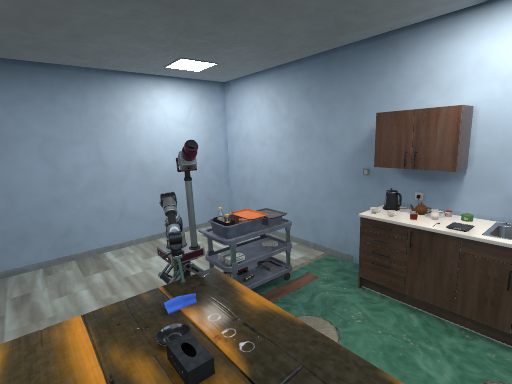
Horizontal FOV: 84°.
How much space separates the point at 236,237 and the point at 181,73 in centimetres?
334.9

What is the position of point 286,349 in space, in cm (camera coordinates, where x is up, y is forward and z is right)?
(-76.9, 140.0, 14.9)

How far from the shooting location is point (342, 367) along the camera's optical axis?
1279mm

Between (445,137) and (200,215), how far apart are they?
438.3 centimetres

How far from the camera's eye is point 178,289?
2000 mm

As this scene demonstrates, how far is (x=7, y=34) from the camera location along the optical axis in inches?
114.68

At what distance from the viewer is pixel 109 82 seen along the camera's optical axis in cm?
448.7

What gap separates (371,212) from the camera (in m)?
3.204

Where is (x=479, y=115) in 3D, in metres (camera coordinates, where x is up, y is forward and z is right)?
(0.725, 2.716, 2.118)

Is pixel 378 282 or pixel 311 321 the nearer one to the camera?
pixel 311 321

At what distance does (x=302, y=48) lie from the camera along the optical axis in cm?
374.8

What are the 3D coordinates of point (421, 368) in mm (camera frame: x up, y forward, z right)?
(-1350, 2192, 1266)

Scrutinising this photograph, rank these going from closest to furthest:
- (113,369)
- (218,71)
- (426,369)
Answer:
(113,369) < (426,369) < (218,71)

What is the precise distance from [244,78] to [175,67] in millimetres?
1354

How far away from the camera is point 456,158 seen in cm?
262.7

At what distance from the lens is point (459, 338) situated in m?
2.493

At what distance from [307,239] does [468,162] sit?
2.463 metres

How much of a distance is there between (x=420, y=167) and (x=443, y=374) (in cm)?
178.6

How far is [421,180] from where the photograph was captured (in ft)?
10.485

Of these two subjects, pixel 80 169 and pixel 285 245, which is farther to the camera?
pixel 80 169

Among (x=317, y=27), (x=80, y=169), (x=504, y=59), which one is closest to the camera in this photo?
(x=504, y=59)

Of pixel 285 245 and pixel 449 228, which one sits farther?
pixel 285 245

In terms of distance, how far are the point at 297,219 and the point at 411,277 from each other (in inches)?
84.00
